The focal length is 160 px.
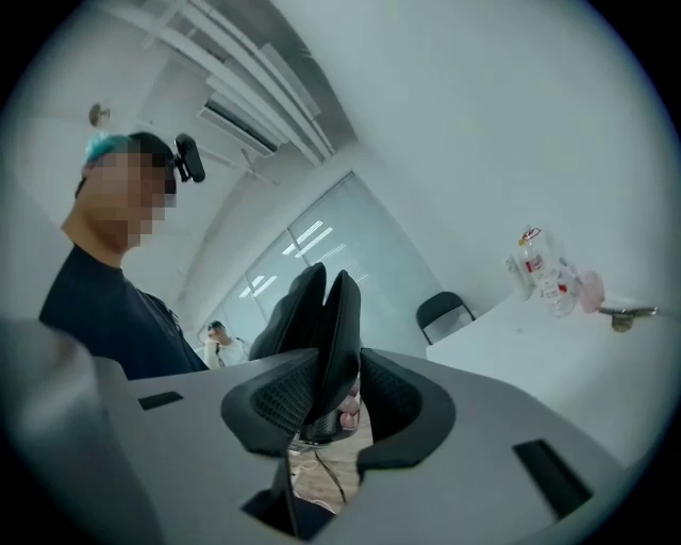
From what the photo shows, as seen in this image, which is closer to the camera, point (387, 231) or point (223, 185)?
point (387, 231)

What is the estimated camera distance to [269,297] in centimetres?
226.8

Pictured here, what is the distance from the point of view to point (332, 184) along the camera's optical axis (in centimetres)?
179.3

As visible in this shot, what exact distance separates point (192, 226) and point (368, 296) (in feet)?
10.052

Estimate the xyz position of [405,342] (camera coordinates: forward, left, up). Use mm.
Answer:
(1526, -724, -755)

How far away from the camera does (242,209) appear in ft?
8.039

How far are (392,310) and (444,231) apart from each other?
2.950ft

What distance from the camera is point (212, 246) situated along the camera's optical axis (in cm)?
284.2

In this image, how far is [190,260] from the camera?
2762 mm

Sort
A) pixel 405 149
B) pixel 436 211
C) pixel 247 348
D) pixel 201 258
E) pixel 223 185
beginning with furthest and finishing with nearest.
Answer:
pixel 201 258 → pixel 223 185 → pixel 247 348 → pixel 436 211 → pixel 405 149

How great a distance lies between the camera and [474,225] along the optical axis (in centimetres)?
71.4

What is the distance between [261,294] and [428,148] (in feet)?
8.389

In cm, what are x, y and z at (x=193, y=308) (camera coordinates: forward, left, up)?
(333.9, 375.7, -99.9)

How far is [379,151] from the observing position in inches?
51.64

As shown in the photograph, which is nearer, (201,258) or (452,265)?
(452,265)

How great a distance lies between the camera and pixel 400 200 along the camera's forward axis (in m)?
1.487

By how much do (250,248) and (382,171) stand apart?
7.098 ft
